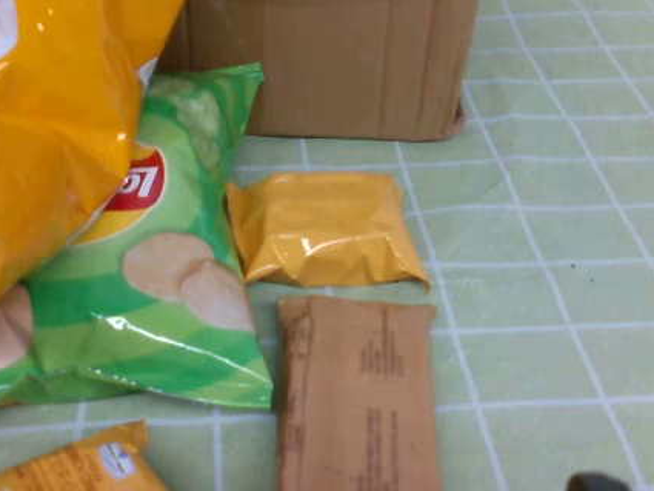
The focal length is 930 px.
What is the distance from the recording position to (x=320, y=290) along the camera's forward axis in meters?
0.388

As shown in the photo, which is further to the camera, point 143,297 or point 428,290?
point 428,290

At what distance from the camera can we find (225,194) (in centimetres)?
40.4

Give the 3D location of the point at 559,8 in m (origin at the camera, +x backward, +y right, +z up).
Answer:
(-0.619, 0.150, 0.153)

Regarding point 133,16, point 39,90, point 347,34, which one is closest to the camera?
point 39,90

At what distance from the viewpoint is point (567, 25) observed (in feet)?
1.975

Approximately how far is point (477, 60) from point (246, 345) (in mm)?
307

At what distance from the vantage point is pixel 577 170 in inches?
18.69

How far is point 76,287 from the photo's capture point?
0.314 m

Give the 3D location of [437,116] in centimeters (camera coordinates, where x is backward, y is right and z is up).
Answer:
(-47.5, 5.6, 6.5)

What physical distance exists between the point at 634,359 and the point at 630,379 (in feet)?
0.040

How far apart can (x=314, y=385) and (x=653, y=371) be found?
0.449 feet

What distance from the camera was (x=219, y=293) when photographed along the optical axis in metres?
0.322

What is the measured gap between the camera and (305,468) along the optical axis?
0.299 metres

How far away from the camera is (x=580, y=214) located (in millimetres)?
444

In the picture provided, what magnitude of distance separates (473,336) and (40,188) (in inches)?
7.11

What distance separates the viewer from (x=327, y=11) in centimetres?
43.6

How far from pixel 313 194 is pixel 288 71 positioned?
84mm

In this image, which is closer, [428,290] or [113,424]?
[113,424]

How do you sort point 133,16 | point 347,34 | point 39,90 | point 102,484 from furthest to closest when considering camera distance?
point 347,34 > point 133,16 > point 39,90 > point 102,484

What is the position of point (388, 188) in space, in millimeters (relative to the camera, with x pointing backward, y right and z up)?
(-413, 27, 25)

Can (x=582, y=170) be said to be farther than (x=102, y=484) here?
Yes

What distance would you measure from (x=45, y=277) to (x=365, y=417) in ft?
0.388
